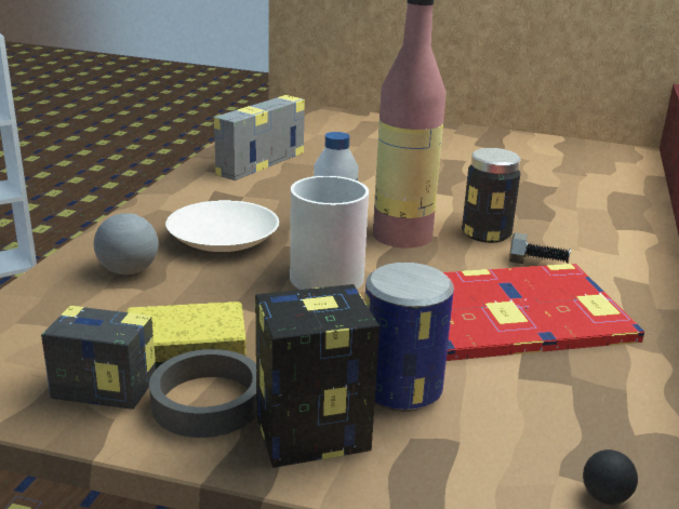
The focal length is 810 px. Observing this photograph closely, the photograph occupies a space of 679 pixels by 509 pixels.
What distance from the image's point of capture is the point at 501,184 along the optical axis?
96.7 cm

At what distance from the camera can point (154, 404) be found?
666 millimetres

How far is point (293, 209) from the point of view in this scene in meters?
0.853

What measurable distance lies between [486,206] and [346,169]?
177 mm

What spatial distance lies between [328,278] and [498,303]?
183mm

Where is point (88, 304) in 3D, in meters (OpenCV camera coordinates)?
(-0.255, 0.051, 0.840)

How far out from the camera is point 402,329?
65.2 centimetres

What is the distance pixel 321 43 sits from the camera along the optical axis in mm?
1488

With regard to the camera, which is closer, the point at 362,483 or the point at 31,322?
the point at 362,483

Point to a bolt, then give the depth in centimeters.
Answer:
(540,252), 94.6 centimeters

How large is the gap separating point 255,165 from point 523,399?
620mm

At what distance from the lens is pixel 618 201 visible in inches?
45.42

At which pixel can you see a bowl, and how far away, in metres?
(222, 225), 1.018 metres

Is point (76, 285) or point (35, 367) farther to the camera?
point (76, 285)

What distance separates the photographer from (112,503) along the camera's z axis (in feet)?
6.028

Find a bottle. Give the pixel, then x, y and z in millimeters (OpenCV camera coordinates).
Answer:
(410, 133), at (81, -139, 923)

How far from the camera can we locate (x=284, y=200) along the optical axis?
3.638 ft

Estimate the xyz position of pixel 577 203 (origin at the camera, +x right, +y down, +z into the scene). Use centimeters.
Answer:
(34.1, -7.3, 114.0)

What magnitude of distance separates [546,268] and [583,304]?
0.085 metres

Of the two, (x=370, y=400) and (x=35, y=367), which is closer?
(x=370, y=400)
